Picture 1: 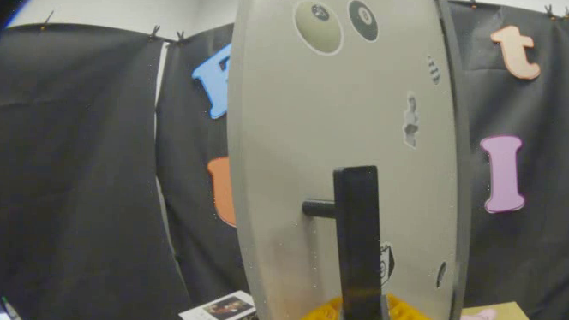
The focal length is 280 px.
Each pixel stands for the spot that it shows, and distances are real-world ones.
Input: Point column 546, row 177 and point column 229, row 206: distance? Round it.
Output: 124cm.
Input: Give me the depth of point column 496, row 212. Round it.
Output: 76cm.
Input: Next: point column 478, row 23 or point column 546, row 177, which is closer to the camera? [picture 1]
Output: Point column 546, row 177.
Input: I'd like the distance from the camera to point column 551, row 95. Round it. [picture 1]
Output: 66cm.
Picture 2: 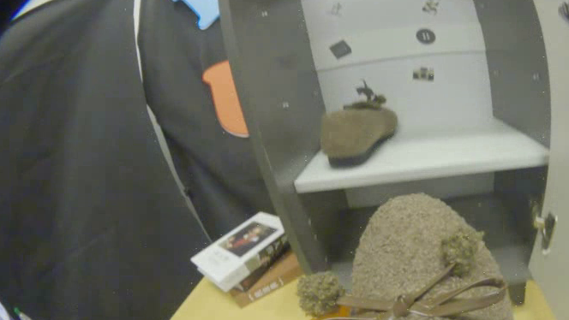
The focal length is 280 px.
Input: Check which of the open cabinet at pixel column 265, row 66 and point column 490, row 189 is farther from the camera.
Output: Point column 490, row 189.
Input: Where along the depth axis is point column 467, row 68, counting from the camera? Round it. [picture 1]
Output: 82cm.
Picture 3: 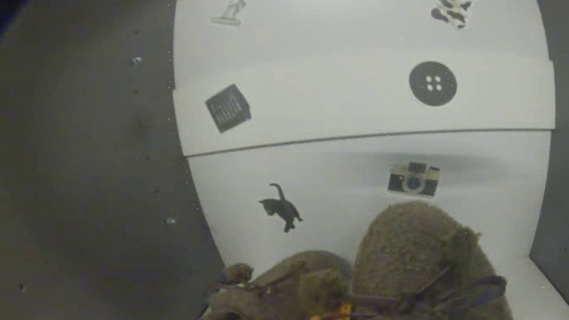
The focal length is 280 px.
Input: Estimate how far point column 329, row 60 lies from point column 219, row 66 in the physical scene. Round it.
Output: 10cm.
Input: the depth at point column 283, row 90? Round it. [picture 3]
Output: 22cm.
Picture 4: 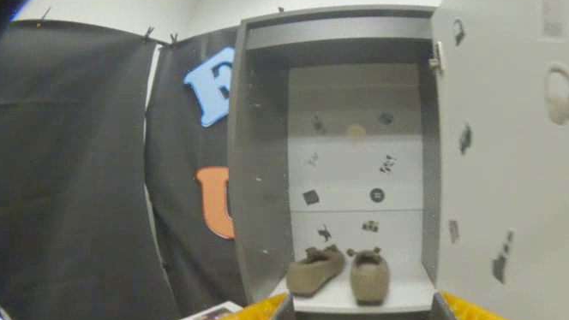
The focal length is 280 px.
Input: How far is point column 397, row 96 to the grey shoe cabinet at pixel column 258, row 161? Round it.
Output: 42cm.
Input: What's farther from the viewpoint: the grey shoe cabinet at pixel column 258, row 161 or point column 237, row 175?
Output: The grey shoe cabinet at pixel column 258, row 161.
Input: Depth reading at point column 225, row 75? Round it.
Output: 117cm.
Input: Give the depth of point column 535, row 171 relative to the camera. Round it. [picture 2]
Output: 27cm.
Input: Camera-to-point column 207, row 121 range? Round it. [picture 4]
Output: 114cm.
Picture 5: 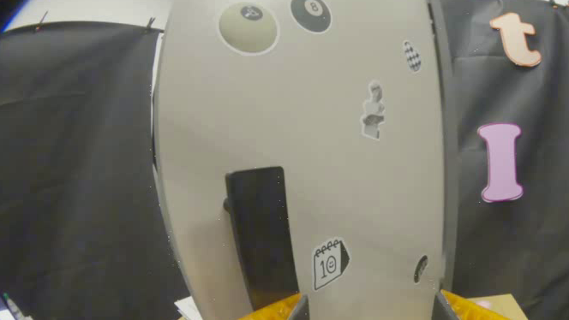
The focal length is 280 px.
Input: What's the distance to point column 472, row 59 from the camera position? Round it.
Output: 78cm.
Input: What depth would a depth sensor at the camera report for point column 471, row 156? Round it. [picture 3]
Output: 20cm.
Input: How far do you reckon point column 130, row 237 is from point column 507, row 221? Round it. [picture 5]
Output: 151cm.
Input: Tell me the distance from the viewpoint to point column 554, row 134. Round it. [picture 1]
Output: 66cm.
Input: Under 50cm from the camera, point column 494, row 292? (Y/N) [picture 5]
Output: N.
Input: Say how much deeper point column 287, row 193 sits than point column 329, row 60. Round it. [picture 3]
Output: 4cm.
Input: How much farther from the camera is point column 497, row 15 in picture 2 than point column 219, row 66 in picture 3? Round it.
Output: 6cm.
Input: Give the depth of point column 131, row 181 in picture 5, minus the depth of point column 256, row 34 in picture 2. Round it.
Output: 72cm.
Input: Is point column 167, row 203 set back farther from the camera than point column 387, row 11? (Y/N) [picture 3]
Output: Y.
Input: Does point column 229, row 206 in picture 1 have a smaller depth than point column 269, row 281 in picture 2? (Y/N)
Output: N.
